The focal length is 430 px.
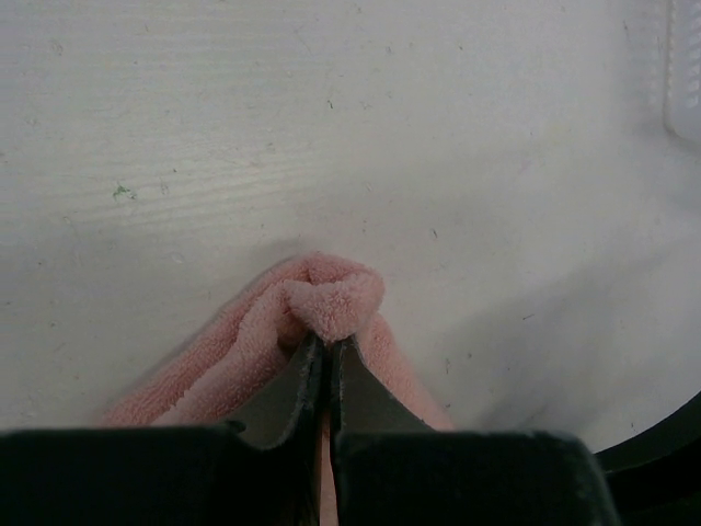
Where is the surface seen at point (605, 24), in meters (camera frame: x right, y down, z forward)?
(0.157, -0.153, 0.267)

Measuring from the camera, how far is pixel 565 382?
25.9 cm

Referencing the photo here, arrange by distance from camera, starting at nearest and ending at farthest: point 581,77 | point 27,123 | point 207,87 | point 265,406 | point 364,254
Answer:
point 265,406 < point 27,123 < point 207,87 < point 364,254 < point 581,77

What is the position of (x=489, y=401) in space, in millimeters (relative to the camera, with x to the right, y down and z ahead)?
(70, 72, 226)

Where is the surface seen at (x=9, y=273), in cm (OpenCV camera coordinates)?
(-10.3, 0.2, 12.4)

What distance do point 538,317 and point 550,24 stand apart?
6.60 inches

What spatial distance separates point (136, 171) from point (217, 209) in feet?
0.094

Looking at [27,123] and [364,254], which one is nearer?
[27,123]

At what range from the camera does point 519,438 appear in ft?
0.110

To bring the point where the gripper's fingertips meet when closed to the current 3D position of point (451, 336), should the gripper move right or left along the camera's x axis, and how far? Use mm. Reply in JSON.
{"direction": "right", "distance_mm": 55}

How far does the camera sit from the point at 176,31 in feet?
0.476

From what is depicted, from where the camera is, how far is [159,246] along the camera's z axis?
0.144 m

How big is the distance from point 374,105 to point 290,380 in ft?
0.433

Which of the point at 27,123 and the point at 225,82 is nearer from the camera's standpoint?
the point at 27,123

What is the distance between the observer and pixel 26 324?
0.416 ft

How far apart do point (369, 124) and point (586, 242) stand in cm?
16.6

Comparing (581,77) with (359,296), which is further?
(581,77)

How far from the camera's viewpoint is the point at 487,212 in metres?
0.221

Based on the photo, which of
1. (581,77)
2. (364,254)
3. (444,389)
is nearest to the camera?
(364,254)

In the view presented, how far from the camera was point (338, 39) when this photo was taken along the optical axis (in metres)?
0.176

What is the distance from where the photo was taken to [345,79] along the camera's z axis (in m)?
0.178

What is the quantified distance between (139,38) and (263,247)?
0.080m

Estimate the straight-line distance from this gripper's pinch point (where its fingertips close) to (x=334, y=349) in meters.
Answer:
0.025

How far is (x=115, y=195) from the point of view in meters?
0.137

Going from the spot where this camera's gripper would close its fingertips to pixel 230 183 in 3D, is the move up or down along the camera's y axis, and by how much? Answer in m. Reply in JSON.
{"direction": "up", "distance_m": 0.055}

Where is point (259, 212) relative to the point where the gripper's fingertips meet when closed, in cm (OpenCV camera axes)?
(-2.9, -4.5, 1.3)
